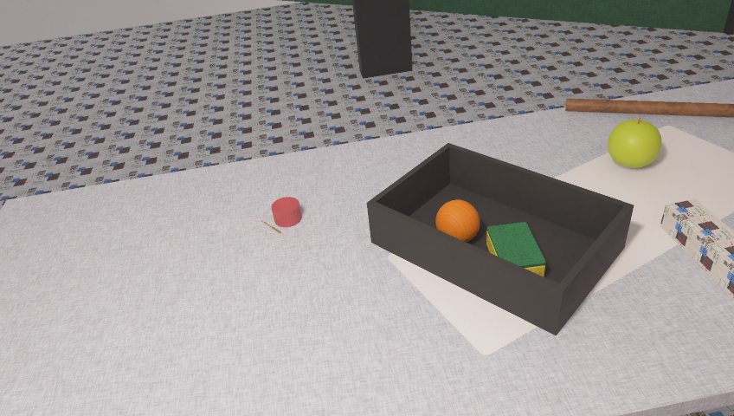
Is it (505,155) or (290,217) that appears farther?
(505,155)

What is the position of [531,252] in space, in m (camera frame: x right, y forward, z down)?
(0.219, 0.765, 0.059)

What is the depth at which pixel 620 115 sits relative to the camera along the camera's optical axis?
3.619 feet

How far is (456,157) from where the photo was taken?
928mm

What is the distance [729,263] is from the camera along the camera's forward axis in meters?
0.711

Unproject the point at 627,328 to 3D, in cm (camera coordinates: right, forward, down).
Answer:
(31.6, 69.5, 14.5)

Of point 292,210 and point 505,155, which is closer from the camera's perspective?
point 292,210

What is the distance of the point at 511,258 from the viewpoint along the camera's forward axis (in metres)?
0.759

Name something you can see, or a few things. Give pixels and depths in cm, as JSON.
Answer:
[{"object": "sponge", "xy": [516, 246], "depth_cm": 77.7}, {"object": "cap", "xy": [286, 211], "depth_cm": 90.5}]

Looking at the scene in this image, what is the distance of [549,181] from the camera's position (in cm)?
82.7

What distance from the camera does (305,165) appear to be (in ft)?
3.500

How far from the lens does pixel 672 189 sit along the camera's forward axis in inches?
35.60

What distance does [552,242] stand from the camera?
2.713 ft

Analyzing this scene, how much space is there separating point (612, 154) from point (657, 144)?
0.068 m

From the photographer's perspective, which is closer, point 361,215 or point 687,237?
point 687,237

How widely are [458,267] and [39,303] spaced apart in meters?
0.600

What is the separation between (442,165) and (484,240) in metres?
0.154

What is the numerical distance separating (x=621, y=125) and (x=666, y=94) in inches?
11.75
